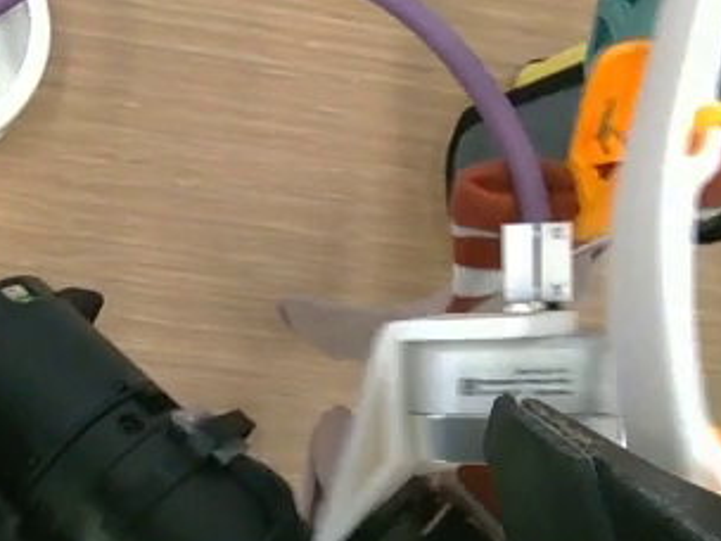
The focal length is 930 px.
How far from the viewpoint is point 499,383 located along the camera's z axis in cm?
17.3

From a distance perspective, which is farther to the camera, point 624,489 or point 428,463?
point 428,463

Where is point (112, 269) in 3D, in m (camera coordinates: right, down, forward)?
(-0.148, -0.001, 0.543)

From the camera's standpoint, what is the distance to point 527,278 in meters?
0.182

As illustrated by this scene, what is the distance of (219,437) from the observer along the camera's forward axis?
0.219 metres

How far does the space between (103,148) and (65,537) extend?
0.394m

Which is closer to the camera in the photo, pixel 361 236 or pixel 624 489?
pixel 624 489

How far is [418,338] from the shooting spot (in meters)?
0.175

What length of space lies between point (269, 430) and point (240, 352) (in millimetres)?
49

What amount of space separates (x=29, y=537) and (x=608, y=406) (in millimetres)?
128

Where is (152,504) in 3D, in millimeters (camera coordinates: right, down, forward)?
(-46, 52, 200)

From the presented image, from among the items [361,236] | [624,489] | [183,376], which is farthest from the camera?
[361,236]

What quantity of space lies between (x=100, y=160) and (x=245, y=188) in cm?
9.0

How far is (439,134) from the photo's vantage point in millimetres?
615

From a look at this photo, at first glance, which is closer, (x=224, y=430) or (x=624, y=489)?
(x=624, y=489)

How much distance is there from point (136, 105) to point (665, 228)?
0.467m

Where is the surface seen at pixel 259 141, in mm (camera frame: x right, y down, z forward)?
(-64, -81, 584)

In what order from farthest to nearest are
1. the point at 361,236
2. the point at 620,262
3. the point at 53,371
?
the point at 361,236
the point at 53,371
the point at 620,262

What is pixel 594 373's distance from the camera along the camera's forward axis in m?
0.171

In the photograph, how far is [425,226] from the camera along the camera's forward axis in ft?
1.962

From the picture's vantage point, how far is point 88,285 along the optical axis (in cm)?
53.7

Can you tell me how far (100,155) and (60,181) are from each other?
30 millimetres

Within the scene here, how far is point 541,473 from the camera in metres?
0.132
